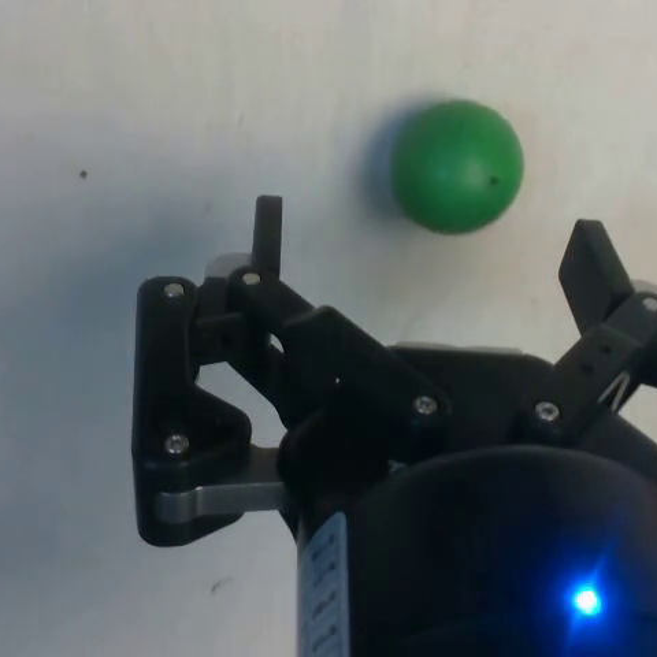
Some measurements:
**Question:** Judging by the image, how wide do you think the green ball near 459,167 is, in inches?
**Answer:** 1.6 inches

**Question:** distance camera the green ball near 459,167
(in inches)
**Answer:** 10.0 inches

